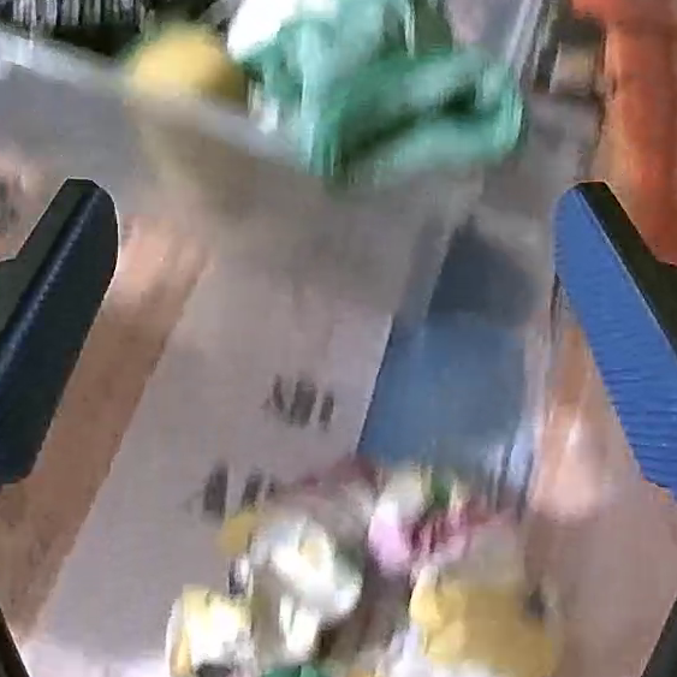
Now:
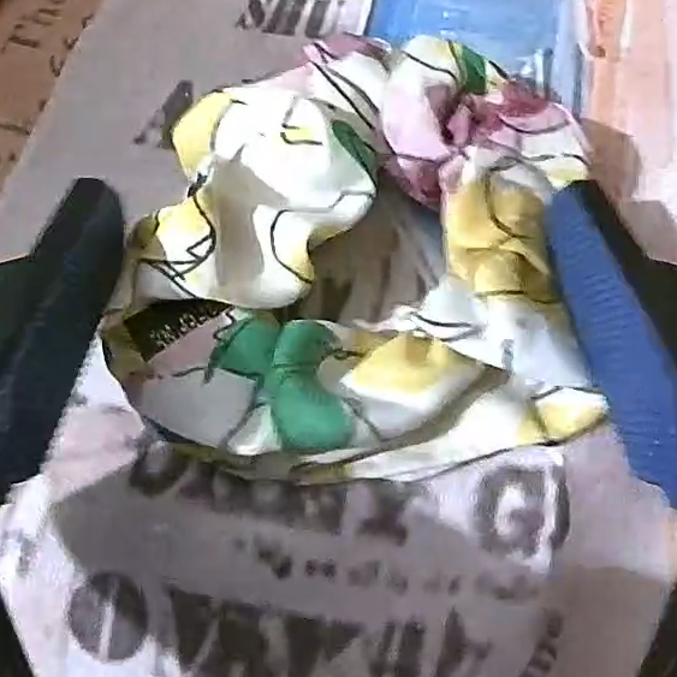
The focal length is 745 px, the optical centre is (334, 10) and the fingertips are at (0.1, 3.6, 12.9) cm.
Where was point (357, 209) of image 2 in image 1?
[349, 599]
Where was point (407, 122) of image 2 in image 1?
[386, 538]
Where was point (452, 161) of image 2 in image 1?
[416, 564]
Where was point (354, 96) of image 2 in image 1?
[349, 517]
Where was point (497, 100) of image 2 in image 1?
[454, 518]
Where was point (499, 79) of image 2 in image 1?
[459, 501]
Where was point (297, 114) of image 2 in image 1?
[309, 534]
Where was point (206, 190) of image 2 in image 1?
[245, 595]
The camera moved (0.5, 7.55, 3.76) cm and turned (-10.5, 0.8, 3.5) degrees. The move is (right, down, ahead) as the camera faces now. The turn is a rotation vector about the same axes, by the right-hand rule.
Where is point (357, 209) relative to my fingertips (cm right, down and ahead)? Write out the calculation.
Same point in image 1: (349, 599)
Lens distortion: too large to triangulate
Estimated depth ~ 11.0 cm
Right of the camera = (x - centre x) * depth / focal length = (357 - 334) * 11.0 / 745 = 0.3 cm
Down from the camera = (y - centre y) * depth / focal length = (209 - 10) * 11.0 / 745 = 2.9 cm
From the fingertips = (right, down, depth) - fingertips = (0.3, 2.9, 11.0) - (0.1, 3.6, 12.9) = (0.2, -0.7, -1.9) cm
If I closed now, would that point be between the fingertips? maybe
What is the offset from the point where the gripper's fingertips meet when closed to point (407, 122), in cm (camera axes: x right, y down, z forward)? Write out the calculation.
Same point in image 1: (386, 538)
Lens distortion: too large to triangulate
Estimated depth ~ 12.0 cm
Right of the camera = (x - centre x) * depth / focal length = (407 - 334) * 12.0 / 745 = 1.2 cm
Down from the camera = (y - centre y) * depth / focal length = (122 - 10) * 12.0 / 745 = 1.8 cm
From the fingertips = (right, down, depth) - fingertips = (1.2, 1.8, 12.0) - (0.1, 3.6, 12.9) = (1.1, -1.8, -0.9) cm
If I closed now, would that point be between the fingertips? no
